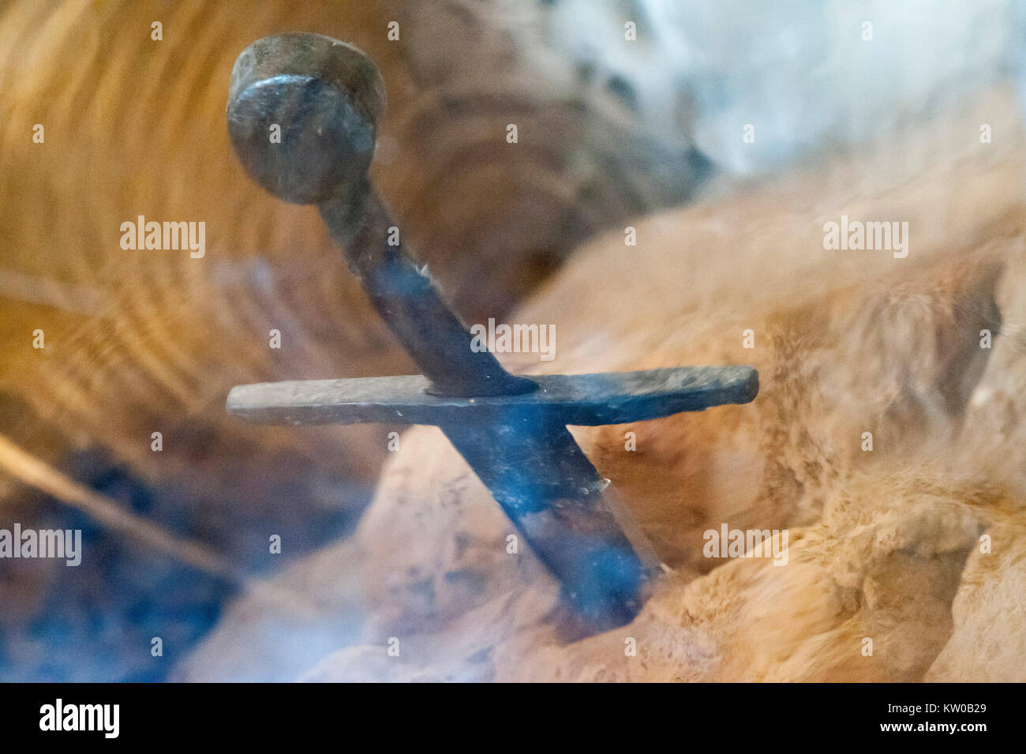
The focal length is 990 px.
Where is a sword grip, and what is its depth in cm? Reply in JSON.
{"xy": [411, 301], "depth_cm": 31.3}
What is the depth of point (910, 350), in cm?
41.1
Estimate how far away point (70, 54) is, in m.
0.461
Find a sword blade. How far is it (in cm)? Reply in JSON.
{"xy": [559, 511], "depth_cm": 37.9}
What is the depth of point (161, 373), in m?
0.491
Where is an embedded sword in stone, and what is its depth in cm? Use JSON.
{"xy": [441, 342], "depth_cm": 32.5}
